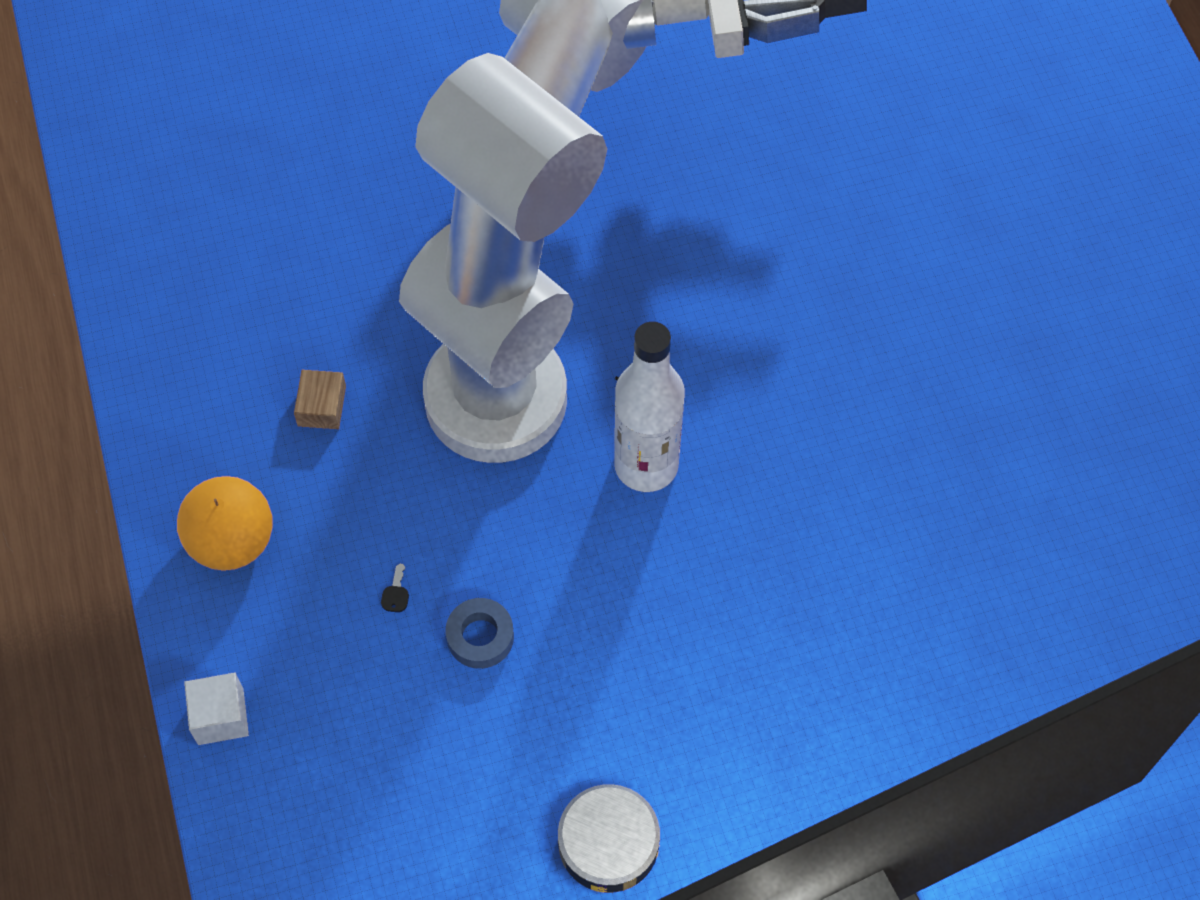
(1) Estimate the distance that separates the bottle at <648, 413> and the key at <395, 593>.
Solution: 0.29m
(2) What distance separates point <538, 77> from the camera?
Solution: 1.53m
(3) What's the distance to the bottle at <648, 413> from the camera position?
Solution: 1.63m
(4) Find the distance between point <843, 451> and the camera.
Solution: 1.78m
